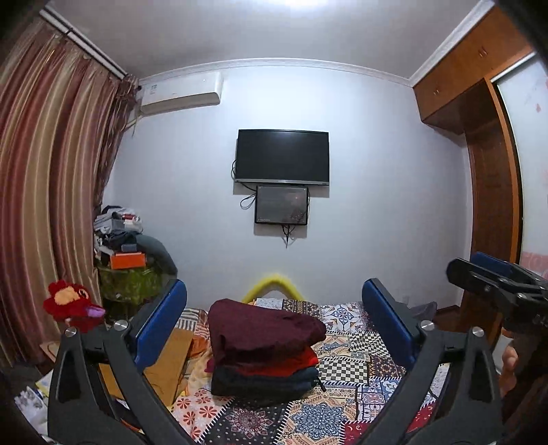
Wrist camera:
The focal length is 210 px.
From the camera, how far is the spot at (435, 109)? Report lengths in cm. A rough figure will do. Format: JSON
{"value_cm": 132}
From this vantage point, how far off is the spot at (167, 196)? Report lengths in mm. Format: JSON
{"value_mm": 1663}
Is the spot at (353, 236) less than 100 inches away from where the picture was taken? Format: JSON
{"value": true}
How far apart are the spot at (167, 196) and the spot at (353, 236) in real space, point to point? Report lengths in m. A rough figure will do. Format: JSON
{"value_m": 1.61}
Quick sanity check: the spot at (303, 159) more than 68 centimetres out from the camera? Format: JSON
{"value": true}
